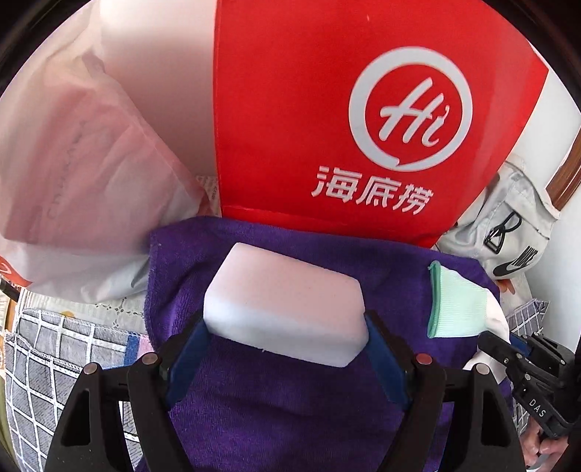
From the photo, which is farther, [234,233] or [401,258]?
[401,258]

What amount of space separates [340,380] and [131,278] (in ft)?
0.582

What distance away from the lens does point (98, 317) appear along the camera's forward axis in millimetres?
136

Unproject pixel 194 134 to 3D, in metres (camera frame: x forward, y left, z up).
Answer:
(0.209, 0.101, 0.109)

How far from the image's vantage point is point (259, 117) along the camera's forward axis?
11.2 cm

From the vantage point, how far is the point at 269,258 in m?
0.121

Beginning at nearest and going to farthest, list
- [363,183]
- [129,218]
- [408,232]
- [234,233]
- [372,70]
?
[372,70], [129,218], [363,183], [234,233], [408,232]

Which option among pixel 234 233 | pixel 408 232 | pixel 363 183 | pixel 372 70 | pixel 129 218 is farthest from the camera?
pixel 408 232

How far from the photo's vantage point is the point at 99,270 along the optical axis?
0.108m

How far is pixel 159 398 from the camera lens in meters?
0.047

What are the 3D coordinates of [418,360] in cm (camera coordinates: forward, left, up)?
(6.4, -4.8, -4.5)

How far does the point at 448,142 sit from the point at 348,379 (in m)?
0.190

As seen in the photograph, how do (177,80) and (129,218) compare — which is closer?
(129,218)

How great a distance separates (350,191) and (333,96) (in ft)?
0.234

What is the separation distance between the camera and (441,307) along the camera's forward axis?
0.167 m

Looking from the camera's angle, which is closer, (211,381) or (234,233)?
(211,381)

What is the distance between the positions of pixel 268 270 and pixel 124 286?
0.115 meters

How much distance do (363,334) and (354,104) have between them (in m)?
0.118

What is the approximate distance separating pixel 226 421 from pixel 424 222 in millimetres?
221

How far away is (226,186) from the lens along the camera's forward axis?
15.7 cm

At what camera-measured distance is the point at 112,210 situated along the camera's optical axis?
97 millimetres

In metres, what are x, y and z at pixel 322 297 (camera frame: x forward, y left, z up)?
(0.109, -0.016, -0.030)

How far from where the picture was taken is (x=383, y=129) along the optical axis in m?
0.114
